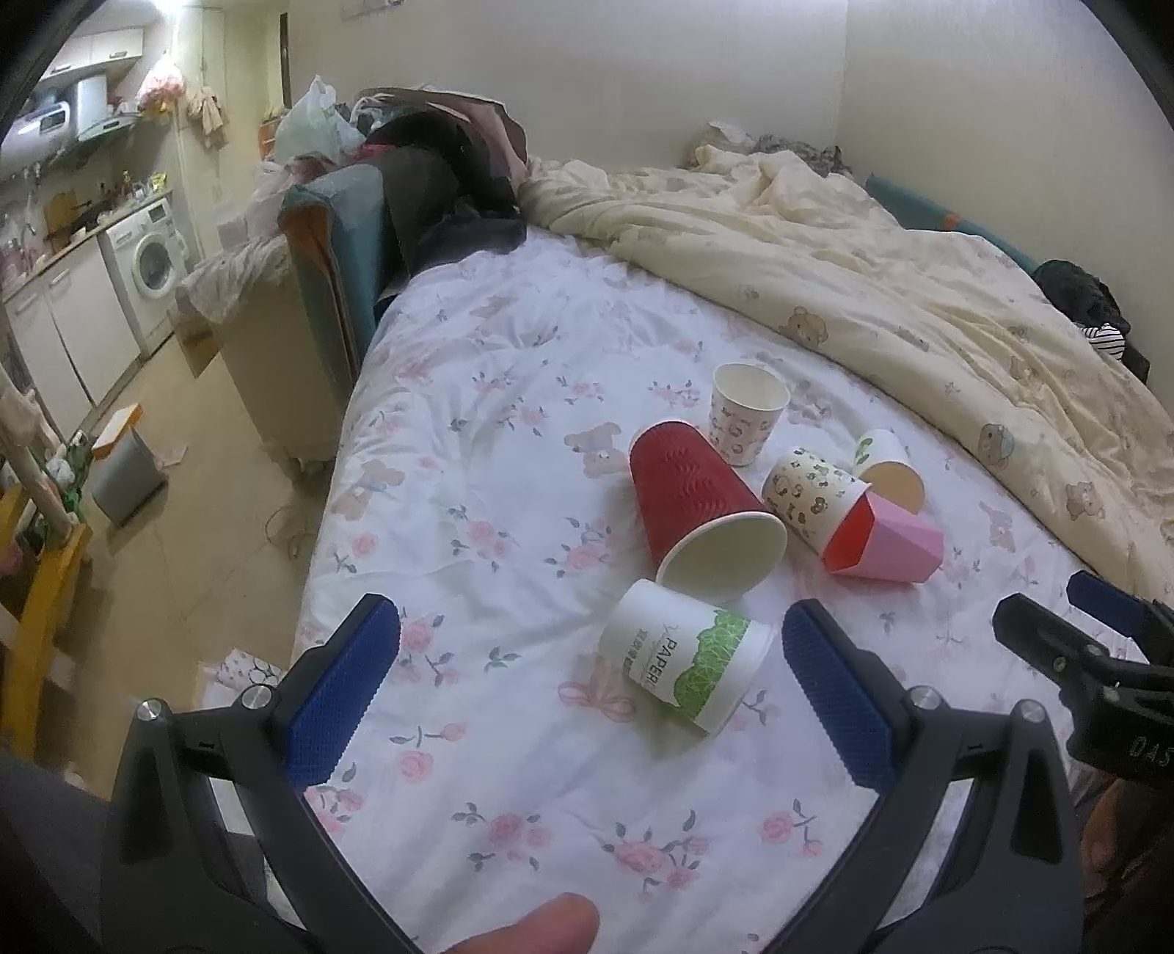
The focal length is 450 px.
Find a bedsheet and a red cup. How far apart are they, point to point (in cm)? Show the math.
Bedsheet: pixel (503, 773), depth ≈ 20.0 cm
Red cup: pixel (715, 541), depth ≈ 25.8 cm
Offset in the image plane ≈ 17.0 cm
Depth offset = 25.8 - 20.0 = 5.8 cm
Total distance = √(offset in the image plane² + depth offset²) = √(17.0² + 5.8²) = 18.0 cm
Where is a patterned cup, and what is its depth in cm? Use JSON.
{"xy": [752, 398], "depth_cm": 35.6}
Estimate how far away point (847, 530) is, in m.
0.282
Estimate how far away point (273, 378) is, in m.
0.701
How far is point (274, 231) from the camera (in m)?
0.576
